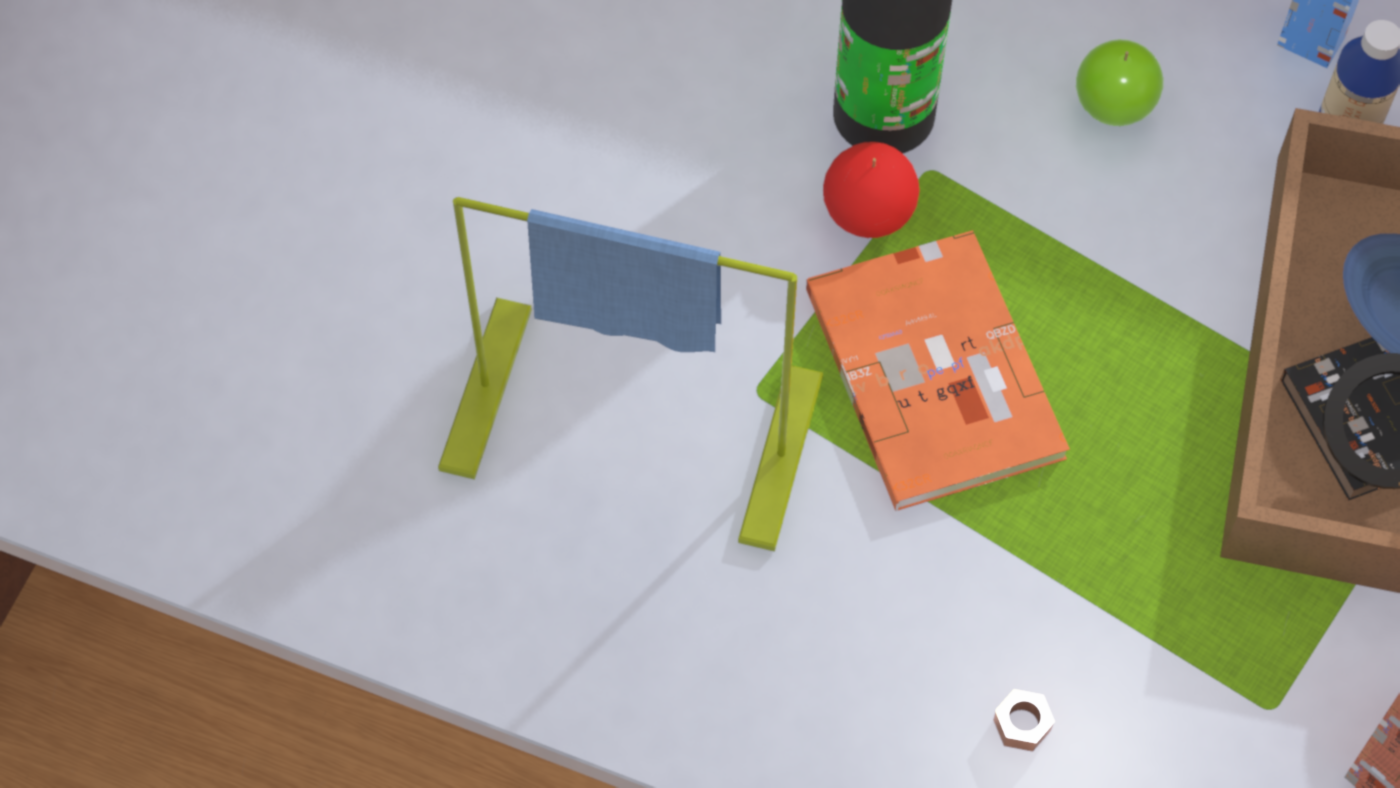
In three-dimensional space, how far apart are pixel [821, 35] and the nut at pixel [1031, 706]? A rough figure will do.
2 ft.
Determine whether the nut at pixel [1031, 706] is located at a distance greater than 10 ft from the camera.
No.
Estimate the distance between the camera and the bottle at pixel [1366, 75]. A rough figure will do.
7 ft.
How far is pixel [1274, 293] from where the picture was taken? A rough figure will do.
7 ft.
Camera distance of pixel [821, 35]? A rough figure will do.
7 ft.
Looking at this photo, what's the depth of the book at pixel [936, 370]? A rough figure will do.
7 ft.
